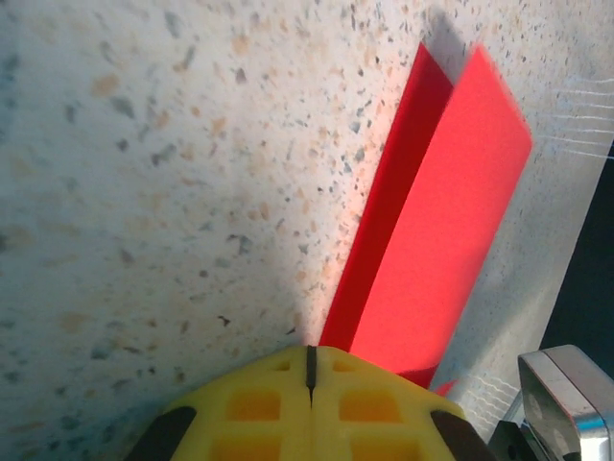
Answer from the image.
The picture puts the surface at column 575, row 66 at a depth of 22 cm.
Measured point to point, the surface at column 331, row 336 and the surface at column 489, row 37 are 11 cm apart.
The surface at column 489, row 37 appears at a camera distance of 12 cm.
Straight-line distance, the surface at column 496, row 291 to the surface at column 421, row 317: 13 cm.
Of the surface at column 496, row 291 and the surface at column 234, row 283, the more remote from the camera is the surface at column 496, row 291.
